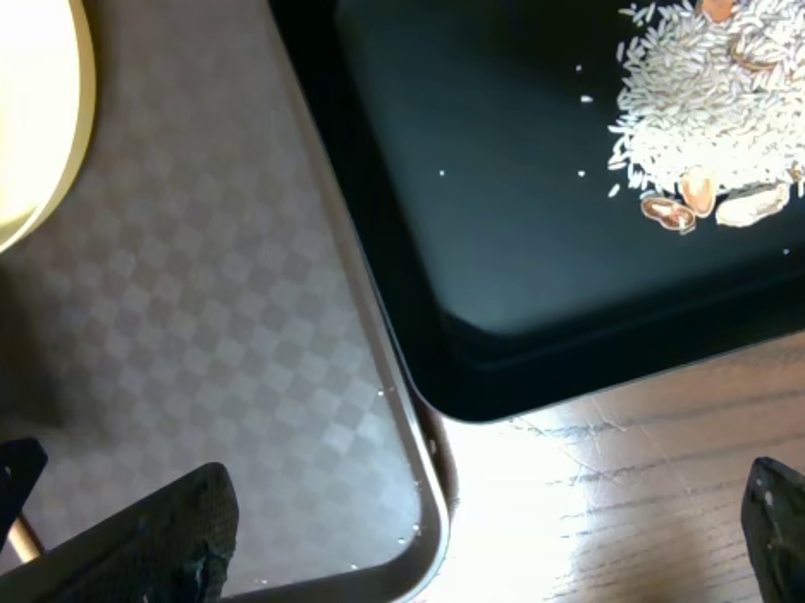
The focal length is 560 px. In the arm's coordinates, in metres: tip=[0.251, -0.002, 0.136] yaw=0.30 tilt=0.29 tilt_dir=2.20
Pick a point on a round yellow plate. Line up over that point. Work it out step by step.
Round yellow plate: at (14, 79)
Where the gripper would land: (512, 335)
Gap right in the image ≈ -0.216 m
Gap up in the image ≈ 0.108 m
Image right, in the arm's axes = (cos(yaw), sin(yaw)) = (cos(0.30), sin(0.30)) = (0.955, 0.296)
Image up, in the arm's axes = (-sin(yaw), cos(yaw)) = (-0.296, 0.955)
Move = gap right · image right + gap up · image up = -0.216 · (0.955, 0.296) + 0.108 · (-0.296, 0.955) = (-0.238, 0.039) m
Goal = tip + move = (0.251, -0.002) + (-0.238, 0.039) = (0.013, 0.037) m
Length of the move = √((-0.238)² + 0.039²) = 0.241 m
Already lined up (within 0.02 m)? 0.241 ≥ 0.02, so no
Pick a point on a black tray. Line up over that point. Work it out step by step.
Black tray: at (549, 299)
Where the gripper would land: (512, 335)
Gap right in the image ≈ 0.015 m
Gap up in the image ≈ 0.016 m
Image right, in the arm's axes = (cos(yaw), sin(yaw)) = (cos(0.30), sin(0.30)) = (0.955, 0.296)
Image up, in the arm's axes = (-sin(yaw), cos(yaw)) = (-0.296, 0.955)
Move = gap right · image right + gap up · image up = 0.015 · (0.955, 0.296) + 0.016 · (-0.296, 0.955) = (0.010, 0.020) m
Goal = tip + move = (0.251, -0.002) + (0.010, 0.020) = (0.261, 0.018) m
Length of the move = √(0.010² + 0.020²) = 0.022 m
Already lined up (within 0.02 m)? 0.022 ≥ 0.02, so no
